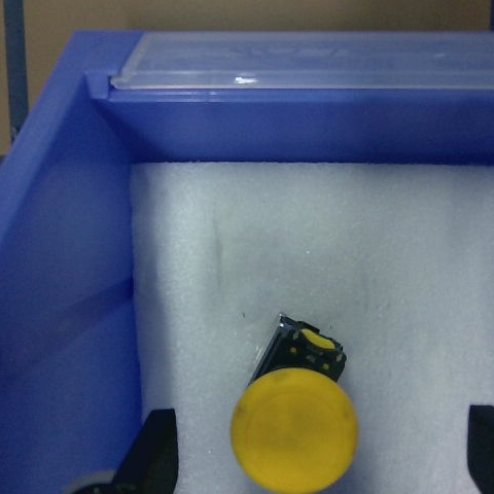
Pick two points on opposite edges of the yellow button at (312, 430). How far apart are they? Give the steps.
Real size ≈ 3.8 cm
Endpoints: (231, 430), (357, 430)
Apparent size = 357 − 231 = 126 px
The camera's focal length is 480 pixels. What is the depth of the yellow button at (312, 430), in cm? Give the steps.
Distance = focal length × real size ÷ apparent size = 480 × 3.8 ÷ 126 = 14.5 cm
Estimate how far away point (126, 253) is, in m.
0.210
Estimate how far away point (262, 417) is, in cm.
14.0
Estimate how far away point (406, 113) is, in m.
0.181
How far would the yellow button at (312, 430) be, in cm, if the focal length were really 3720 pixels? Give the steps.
Distance = focal length × real size ÷ apparent size = 3720 × 3.8 ÷ 126 = 112.2 cm
